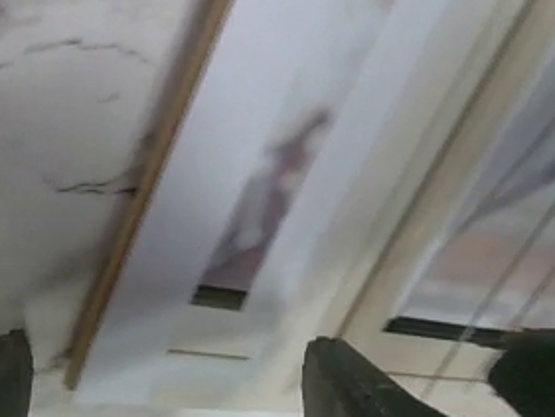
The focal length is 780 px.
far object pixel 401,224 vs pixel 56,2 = Pixel 401,224
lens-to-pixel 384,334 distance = 0.181 meters
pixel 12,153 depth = 0.125 meters
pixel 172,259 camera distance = 0.145 meters
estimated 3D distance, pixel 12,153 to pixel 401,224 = 0.081 meters
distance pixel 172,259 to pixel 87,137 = 0.030 meters
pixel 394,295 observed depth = 0.176 meters
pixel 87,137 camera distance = 0.129 meters
